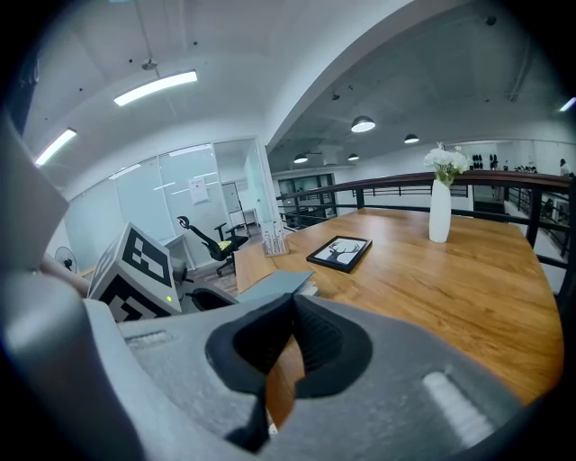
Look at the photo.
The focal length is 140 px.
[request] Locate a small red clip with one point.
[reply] not in this picture
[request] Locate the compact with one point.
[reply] not found
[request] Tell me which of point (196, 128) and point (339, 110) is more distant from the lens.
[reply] point (339, 110)
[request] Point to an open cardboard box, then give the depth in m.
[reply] no open cardboard box in view
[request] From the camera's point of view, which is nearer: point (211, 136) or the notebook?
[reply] the notebook
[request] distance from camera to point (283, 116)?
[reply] roughly 1.79 metres
